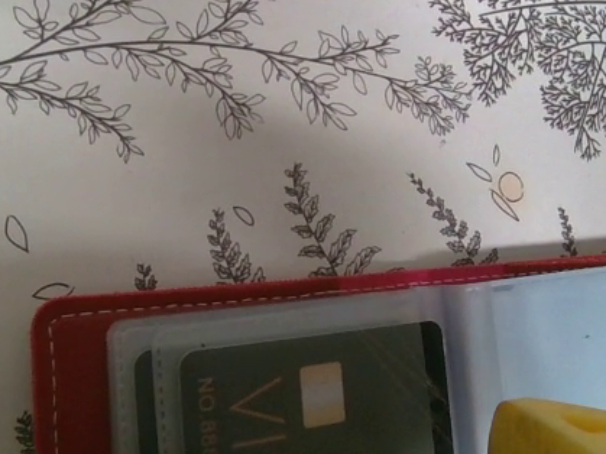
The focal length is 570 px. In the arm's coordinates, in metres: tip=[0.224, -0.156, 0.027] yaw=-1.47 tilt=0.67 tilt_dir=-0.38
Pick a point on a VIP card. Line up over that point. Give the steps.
VIP card: at (311, 447)
Going straight down, the gripper lands at: (249, 419)
Gap right in the image ≈ 0.011 m
Gap up in the image ≈ -0.006 m
Image right, in the arm's axes = (cos(yaw), sin(yaw)) = (cos(-1.47), sin(-1.47)) = (0.101, -0.995)
Image up, in the arm's axes = (-sin(yaw), cos(yaw)) = (0.995, 0.101)
Move = gap right · image right + gap up · image up = 0.011 · (0.101, -0.995) + (-0.006) · (0.995, 0.101) = (-0.005, -0.012) m
Target = tip + move = (0.224, -0.156) + (-0.005, -0.012) = (0.219, -0.168) m
Length of the move = √((-0.005)² + (-0.012)²) = 0.013 m
Lined up already (within 0.02 m)? 0.013 < 0.02, so yes
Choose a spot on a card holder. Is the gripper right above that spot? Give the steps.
Card holder: at (73, 447)
Going straight down, the gripper lands at: (249, 419)
Gap right in the image ≈ -0.029 m
Gap up in the image ≈ -0.003 m
Image right, in the arm's axes = (cos(yaw), sin(yaw)) = (cos(-1.47), sin(-1.47)) = (0.101, -0.995)
Image up, in the arm's axes = (-sin(yaw), cos(yaw)) = (0.995, 0.101)
Move = gap right · image right + gap up · image up = -0.029 · (0.101, -0.995) + (-0.003) · (0.995, 0.101) = (-0.006, 0.029) m
Target = tip + move = (0.224, -0.156) + (-0.006, 0.029) = (0.218, -0.127) m
Length of the move = √((-0.006)² + 0.029²) = 0.030 m
Lined up (within 0.02 m)? 0.030 ≥ 0.02, so no
